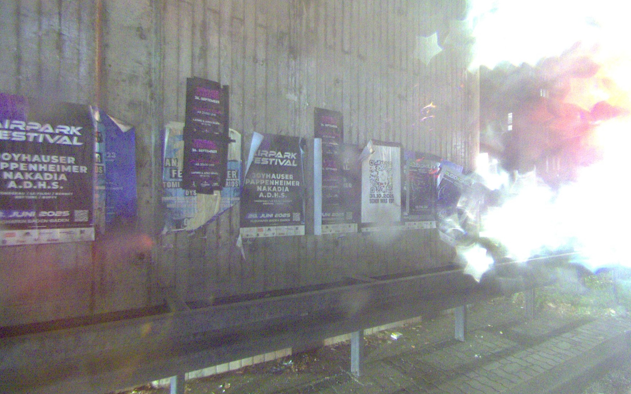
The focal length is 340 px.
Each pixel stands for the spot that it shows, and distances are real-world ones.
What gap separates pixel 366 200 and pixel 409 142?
87 centimetres

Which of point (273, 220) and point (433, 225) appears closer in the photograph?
point (273, 220)

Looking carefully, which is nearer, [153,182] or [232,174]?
[153,182]

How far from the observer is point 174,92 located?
7.94 feet

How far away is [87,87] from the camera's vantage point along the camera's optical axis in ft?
7.05

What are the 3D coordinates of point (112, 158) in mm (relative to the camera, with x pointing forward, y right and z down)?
(2287, -1384, -252)

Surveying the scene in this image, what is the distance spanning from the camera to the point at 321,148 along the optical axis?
3.06 m

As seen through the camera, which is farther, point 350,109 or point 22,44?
point 350,109

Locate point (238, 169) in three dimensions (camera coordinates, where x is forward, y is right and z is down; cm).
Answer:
(268, -62, -21)

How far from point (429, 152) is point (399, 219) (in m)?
0.83

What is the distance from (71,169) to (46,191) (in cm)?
18

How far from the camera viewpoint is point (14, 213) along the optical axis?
195 centimetres

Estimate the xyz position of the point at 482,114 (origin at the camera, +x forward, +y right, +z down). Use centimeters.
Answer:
(424, 210, -99)

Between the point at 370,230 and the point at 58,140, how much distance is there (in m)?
2.64

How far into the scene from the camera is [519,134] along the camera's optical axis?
42.8 meters

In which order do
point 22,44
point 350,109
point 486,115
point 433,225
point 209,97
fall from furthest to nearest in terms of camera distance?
1. point 486,115
2. point 433,225
3. point 350,109
4. point 209,97
5. point 22,44

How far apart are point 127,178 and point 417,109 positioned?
302 centimetres

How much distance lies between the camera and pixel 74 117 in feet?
6.88

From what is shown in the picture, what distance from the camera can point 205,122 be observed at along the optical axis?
2.54 meters

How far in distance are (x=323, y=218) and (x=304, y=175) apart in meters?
0.42

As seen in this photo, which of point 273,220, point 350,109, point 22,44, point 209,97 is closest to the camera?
point 22,44

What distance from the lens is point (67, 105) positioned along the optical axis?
2.08 metres

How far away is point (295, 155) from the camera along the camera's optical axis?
2.97 metres
